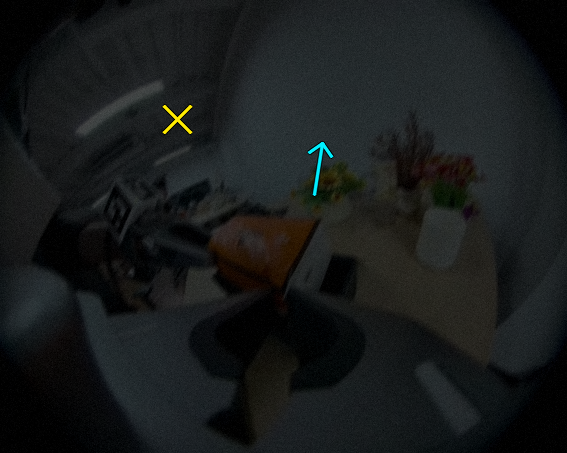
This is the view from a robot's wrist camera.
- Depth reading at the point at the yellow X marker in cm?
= 232.8
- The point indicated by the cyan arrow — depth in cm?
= 87.2
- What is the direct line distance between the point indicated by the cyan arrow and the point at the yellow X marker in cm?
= 391.8
